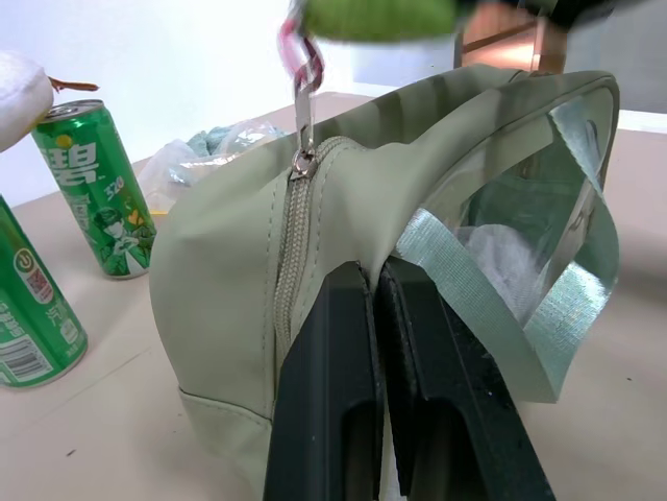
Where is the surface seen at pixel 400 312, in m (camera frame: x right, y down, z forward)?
(0.011, 0.011, 0.071)

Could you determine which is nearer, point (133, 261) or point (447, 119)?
point (447, 119)

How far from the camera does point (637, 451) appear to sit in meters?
0.194

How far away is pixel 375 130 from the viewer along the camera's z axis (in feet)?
0.569

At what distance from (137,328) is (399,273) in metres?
0.283

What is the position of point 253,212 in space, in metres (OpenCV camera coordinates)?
(-0.024, -0.011, 0.117)

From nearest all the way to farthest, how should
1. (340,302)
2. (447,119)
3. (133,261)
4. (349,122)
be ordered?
(340,302) < (447,119) < (349,122) < (133,261)

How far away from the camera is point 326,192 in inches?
4.32

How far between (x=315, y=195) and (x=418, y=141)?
37 mm

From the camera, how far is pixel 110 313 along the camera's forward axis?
1.061 ft

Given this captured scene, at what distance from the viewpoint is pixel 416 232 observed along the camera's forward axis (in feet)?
0.347

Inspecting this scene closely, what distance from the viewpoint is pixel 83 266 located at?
1.261 feet

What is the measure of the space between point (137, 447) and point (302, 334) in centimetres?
20.6

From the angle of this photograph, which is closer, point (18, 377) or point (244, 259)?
point (244, 259)

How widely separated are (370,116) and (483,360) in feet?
0.430

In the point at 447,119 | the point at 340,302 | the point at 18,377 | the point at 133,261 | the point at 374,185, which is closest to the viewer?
the point at 340,302

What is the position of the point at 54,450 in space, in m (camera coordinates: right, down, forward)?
(-0.158, 0.112, 0.226)

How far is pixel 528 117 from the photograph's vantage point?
5.62 inches

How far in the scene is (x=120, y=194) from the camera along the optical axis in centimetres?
33.0

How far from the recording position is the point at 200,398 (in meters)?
0.149

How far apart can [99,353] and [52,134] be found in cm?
16.1

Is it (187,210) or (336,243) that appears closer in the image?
(336,243)

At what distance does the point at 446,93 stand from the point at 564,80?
0.048 m
